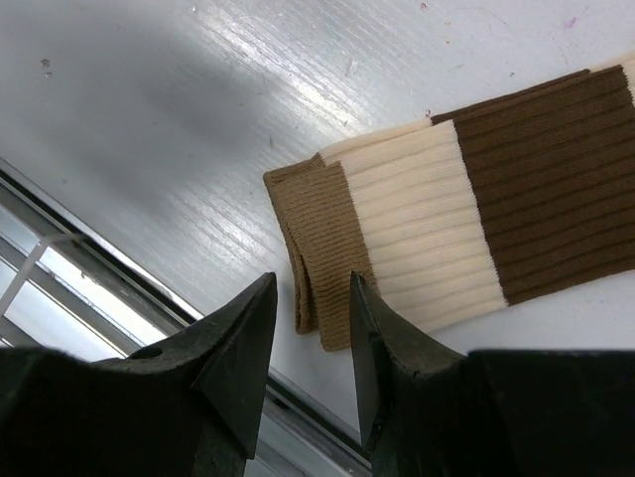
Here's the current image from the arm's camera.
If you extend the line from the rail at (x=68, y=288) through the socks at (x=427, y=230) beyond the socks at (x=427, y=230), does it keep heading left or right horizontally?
Right.
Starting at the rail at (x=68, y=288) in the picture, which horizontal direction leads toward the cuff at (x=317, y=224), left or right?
Right.
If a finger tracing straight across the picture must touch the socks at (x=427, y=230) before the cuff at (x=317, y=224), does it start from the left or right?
Right.
